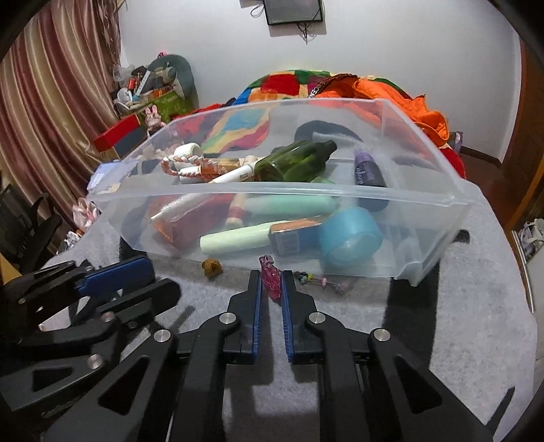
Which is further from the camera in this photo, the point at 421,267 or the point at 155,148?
the point at 155,148

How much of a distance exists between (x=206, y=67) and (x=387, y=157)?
1866mm

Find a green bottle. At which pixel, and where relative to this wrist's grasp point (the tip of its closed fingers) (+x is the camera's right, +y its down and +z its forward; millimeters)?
[292, 162], offset (19, -88, 35)

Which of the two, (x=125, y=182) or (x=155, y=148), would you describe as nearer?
(x=125, y=182)

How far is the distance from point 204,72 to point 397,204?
1.972 meters

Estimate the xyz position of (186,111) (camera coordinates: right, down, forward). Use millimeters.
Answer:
(-717, -1010, 1562)

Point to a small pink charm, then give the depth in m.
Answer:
(271, 277), 0.122 m

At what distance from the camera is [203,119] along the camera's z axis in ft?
0.719

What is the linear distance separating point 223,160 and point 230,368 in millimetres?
184

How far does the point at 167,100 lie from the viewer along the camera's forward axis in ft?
4.401

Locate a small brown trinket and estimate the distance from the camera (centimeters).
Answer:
[211,267], 14.0 centimeters

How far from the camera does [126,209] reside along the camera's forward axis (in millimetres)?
119

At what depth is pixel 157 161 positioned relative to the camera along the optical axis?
209 millimetres

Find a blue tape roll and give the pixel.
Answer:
(350, 238)

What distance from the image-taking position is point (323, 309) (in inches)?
4.58

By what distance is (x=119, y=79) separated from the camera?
1.246 m

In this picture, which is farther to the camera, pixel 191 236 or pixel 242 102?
pixel 242 102

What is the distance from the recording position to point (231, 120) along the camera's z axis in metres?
0.213

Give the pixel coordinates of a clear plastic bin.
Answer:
[452, 211]

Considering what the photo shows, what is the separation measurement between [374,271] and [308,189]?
2.97 inches

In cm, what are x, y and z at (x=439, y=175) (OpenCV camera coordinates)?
(9.1, -2.7, 8.2)

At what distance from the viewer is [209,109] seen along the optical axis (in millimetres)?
1058
